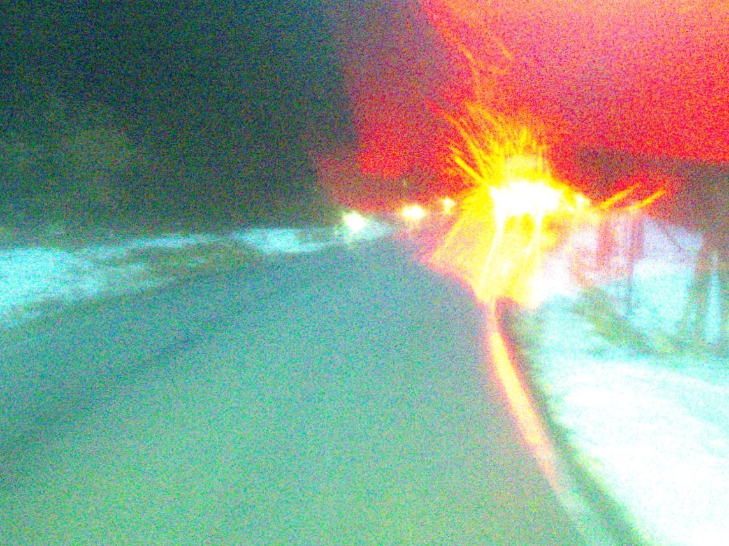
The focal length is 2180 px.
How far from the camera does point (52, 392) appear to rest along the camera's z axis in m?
17.7

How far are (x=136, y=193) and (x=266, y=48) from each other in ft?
82.5

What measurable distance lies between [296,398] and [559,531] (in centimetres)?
631

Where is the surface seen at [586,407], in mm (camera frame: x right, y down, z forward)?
(1606, 970, 15885)

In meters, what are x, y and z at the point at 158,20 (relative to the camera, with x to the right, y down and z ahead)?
(-7.38, -9.02, 77.84)

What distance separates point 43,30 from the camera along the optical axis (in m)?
70.8

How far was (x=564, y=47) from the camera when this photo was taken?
2446cm

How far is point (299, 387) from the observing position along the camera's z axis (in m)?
17.8

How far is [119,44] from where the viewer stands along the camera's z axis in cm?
7646

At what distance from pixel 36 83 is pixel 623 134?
42.2 metres

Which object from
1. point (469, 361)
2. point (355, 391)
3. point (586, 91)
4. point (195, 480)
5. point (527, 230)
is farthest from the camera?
point (527, 230)

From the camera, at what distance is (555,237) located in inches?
2901

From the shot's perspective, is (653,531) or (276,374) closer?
(653,531)

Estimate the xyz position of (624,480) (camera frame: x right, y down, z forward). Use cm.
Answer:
(143, 114, 1209)

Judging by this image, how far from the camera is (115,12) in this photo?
76978mm

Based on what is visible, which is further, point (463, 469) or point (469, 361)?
point (469, 361)

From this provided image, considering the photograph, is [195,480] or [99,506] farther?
[195,480]

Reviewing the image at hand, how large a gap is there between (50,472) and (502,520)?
300 centimetres

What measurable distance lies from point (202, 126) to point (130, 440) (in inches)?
2461

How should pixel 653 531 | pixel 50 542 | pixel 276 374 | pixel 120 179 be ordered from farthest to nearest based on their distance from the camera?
pixel 120 179 → pixel 276 374 → pixel 653 531 → pixel 50 542

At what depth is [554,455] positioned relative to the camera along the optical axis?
1316 cm

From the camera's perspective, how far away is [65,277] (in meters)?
37.7

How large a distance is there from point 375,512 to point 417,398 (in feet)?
19.6
